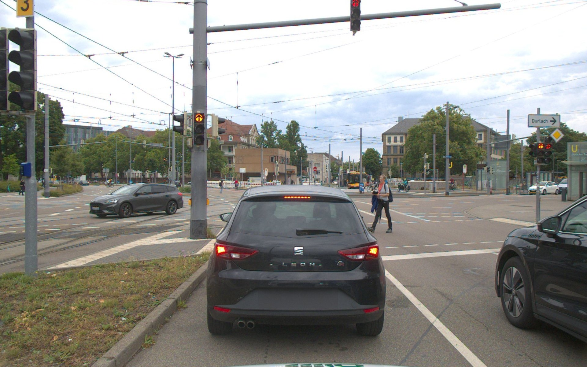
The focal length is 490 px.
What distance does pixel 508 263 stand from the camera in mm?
5758

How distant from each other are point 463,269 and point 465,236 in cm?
650

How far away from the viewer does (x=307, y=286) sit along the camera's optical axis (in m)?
4.18

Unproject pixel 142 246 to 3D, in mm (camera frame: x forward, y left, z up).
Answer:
(11566, 3640, -1476)

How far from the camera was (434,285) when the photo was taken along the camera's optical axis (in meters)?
7.40

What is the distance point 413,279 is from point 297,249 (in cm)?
406

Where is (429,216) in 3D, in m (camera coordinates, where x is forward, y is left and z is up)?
(23.75, -6.30, -1.63)

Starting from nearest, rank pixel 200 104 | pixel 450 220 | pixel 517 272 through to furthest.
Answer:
1. pixel 517 272
2. pixel 200 104
3. pixel 450 220

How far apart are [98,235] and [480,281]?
11.2m

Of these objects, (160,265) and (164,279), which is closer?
(164,279)

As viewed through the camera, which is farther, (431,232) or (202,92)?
(431,232)

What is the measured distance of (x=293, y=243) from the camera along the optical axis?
168 inches

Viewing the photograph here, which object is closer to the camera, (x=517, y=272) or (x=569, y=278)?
(x=569, y=278)

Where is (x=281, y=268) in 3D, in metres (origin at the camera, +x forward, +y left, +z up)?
(4.29, 0.15, -0.72)

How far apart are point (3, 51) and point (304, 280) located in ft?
18.0

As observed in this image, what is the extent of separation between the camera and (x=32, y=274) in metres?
7.17

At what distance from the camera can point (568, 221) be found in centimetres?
468

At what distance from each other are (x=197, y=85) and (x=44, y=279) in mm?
6951

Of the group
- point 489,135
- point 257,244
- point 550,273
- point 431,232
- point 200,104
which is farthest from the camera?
point 489,135

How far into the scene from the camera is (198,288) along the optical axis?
265 inches

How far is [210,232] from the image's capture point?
43.0ft

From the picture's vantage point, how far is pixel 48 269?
308 inches

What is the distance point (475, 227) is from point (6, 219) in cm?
1917
